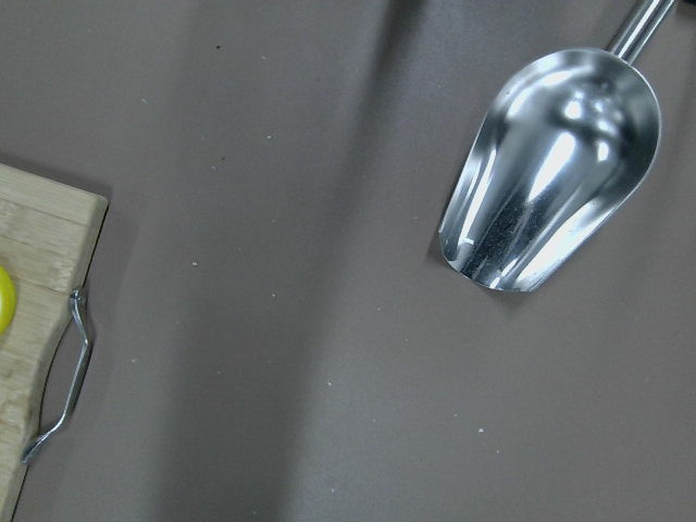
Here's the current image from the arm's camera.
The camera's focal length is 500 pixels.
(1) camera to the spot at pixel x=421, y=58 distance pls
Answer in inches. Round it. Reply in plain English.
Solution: Estimated at 13 in.
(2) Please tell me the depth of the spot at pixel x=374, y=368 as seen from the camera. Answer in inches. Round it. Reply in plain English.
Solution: Somewhere near 13 in.
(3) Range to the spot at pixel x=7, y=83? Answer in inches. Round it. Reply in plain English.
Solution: It's 13 in away.
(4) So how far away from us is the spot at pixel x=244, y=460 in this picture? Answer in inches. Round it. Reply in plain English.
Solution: Roughly 13 in from the viewpoint.
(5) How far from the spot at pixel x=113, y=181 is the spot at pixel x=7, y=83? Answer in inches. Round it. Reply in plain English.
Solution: I'd say 4 in.
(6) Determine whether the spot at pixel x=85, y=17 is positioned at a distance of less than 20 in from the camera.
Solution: yes
